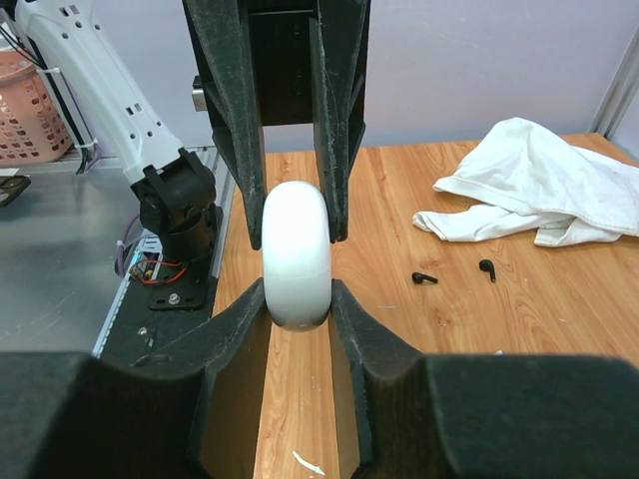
- the point at (361, 197) depth (from camera): 63.7 cm
- closer one (the point at (52, 178), the point at (514, 346)): the point at (514, 346)
- range to the point at (50, 326): 46.4 cm
- camera range to the point at (384, 430): 5.5 cm
- the point at (93, 154) ↔ the point at (514, 346) distance: 78.0 cm
- range the point at (50, 326) to the point at (384, 430): 53.2 cm
- sensor-to-point at (496, 55) distance: 68.1 cm
